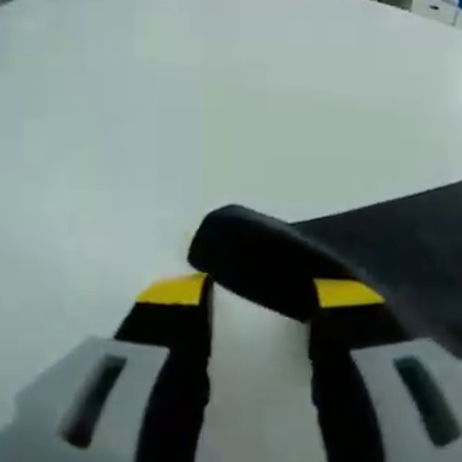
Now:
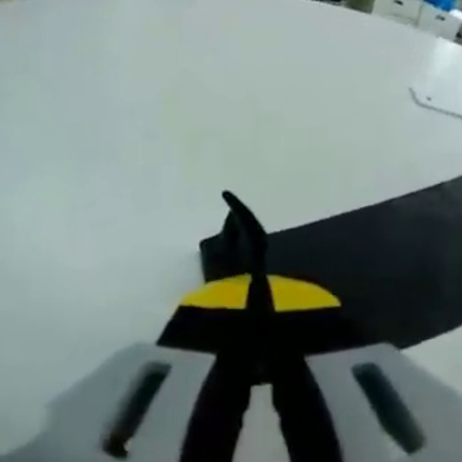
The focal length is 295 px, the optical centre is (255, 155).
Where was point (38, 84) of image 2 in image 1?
[78, 51]
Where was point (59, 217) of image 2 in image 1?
[99, 176]
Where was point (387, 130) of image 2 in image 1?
[455, 110]
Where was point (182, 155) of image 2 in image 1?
[253, 116]
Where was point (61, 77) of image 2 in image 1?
[105, 45]
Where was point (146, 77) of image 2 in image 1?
[201, 46]
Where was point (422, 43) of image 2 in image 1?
out of view
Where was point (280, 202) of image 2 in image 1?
[369, 168]
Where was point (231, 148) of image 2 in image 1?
[307, 112]
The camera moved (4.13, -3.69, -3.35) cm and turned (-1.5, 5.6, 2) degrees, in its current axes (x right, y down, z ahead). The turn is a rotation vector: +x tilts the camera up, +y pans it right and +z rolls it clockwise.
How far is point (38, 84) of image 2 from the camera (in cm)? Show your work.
Same point in image 1: (78, 51)
Lens distortion: too large to triangulate
Depth ≈ 33.6 cm
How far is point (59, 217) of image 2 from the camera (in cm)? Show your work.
Same point in image 1: (99, 176)
Lens distortion: too large to triangulate
Depth ≈ 19.4 cm
